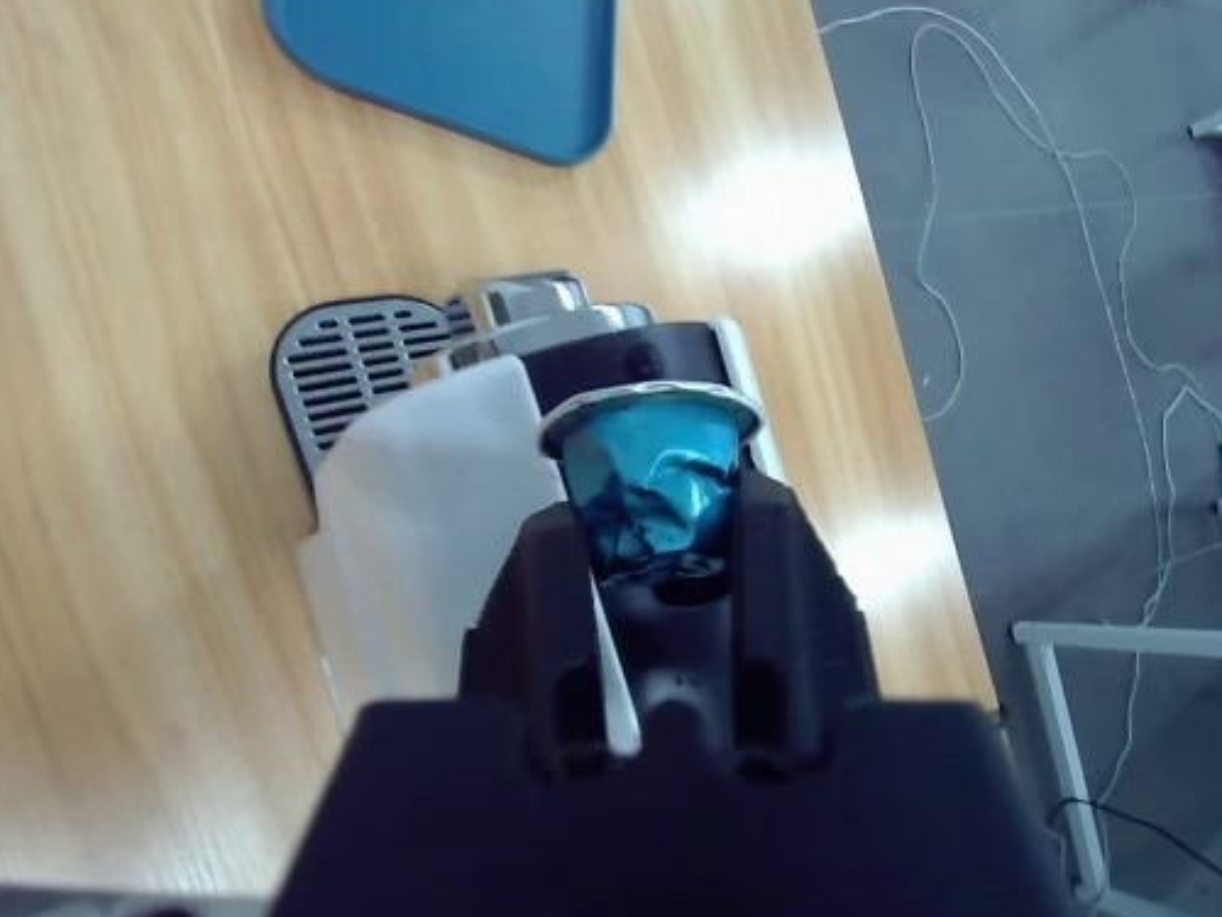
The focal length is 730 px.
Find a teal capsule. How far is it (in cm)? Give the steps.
Location: (653, 495)
Edges: (651, 382), (656, 573)
Apparent span = √((656 − 651)² + (573 − 382)²) = 191 px
Physical span ≈ 2.9 cm
Distance from the camera = focal length × physical span / apparent span = 730 × 2.9 / 191 = 11.1 cm
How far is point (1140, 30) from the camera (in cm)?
255.7
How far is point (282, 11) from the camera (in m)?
0.314
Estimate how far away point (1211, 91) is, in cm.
284.8
